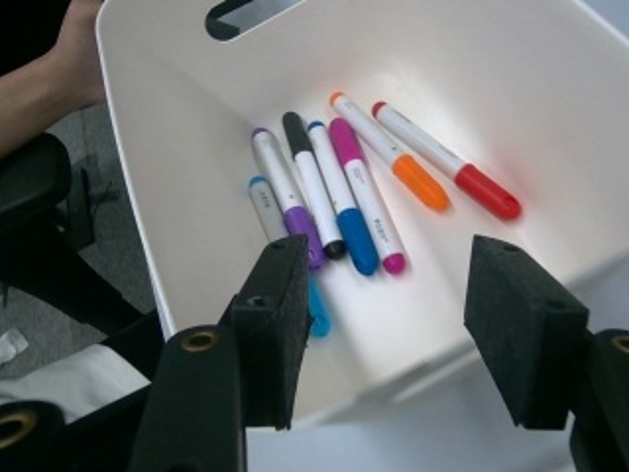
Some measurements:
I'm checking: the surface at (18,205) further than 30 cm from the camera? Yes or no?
Yes
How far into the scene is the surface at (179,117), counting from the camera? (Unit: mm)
~276 mm
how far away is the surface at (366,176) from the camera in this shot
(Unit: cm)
~29.7 cm
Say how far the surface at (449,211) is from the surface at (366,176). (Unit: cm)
~6.2 cm
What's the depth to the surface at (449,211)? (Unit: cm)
~28.1 cm
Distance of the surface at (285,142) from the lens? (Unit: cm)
~34.7 cm
